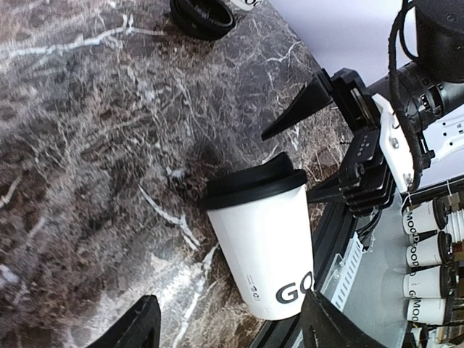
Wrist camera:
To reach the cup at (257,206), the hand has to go right.
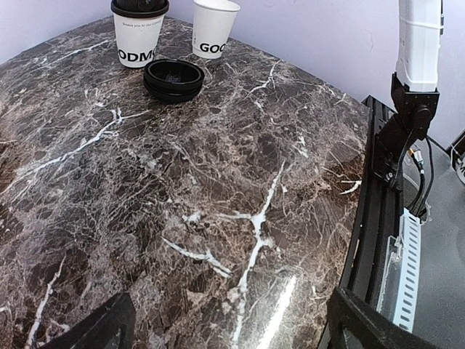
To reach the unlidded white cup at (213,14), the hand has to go left.
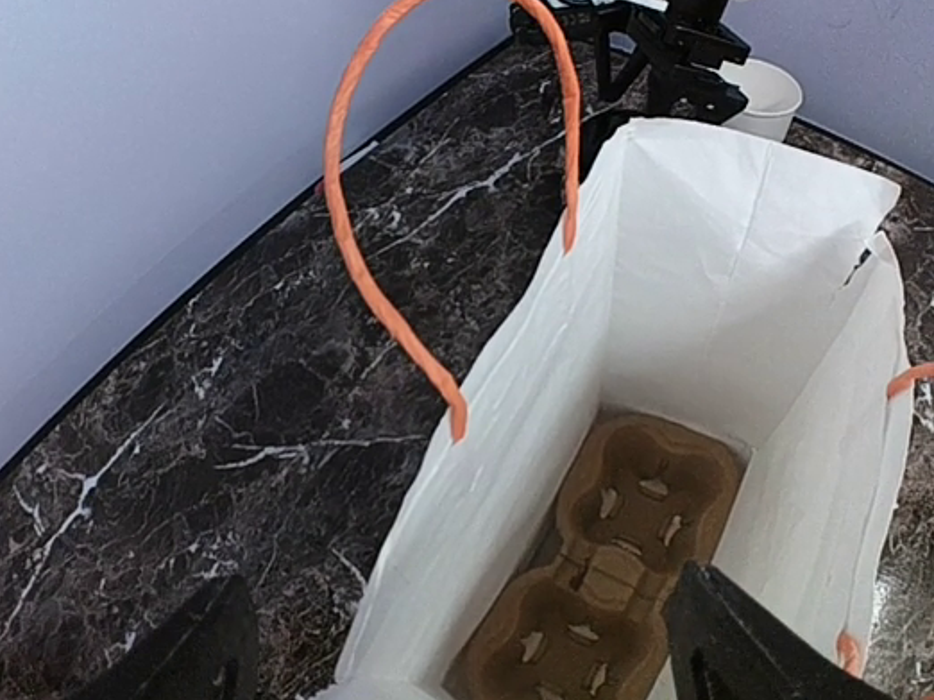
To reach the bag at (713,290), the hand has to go right.
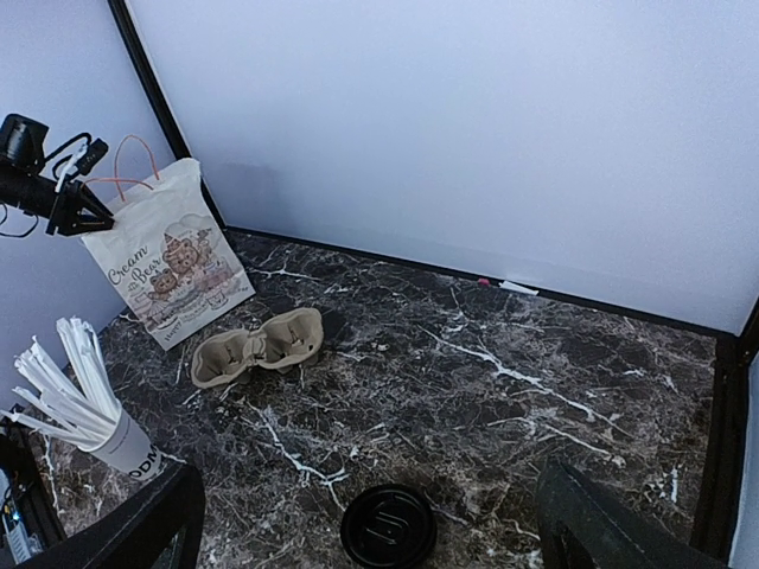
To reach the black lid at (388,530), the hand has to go right.
